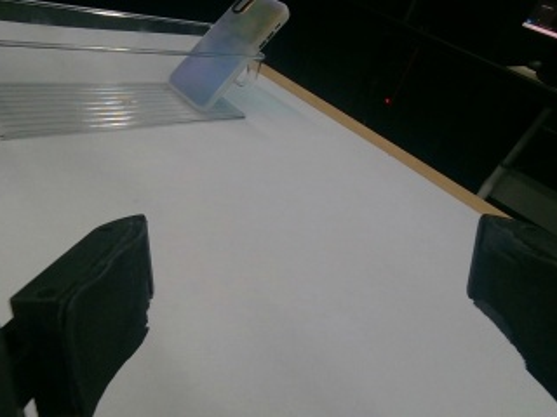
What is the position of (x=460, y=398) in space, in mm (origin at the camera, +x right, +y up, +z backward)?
(107, -112, -222)

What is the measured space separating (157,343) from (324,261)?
136mm

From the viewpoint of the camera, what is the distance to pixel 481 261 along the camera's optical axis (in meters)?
0.09

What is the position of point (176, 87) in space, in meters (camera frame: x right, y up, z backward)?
(-0.116, 0.138, -0.429)

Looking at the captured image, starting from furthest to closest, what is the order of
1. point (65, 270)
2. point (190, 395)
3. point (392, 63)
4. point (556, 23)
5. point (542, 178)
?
point (392, 63), point (542, 178), point (556, 23), point (190, 395), point (65, 270)

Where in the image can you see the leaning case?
[225, 52]

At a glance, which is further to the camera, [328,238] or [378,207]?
[378,207]

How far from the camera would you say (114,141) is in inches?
12.70

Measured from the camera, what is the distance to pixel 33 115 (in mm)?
313

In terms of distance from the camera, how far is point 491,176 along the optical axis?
1.59m

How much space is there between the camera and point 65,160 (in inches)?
11.17

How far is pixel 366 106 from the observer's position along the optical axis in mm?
1970

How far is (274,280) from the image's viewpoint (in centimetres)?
25.2

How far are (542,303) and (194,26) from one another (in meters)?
0.47

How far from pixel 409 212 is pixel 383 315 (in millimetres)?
156

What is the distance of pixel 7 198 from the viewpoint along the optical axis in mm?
236

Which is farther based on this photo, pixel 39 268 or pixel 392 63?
pixel 392 63

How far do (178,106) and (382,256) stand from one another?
0.862 feet
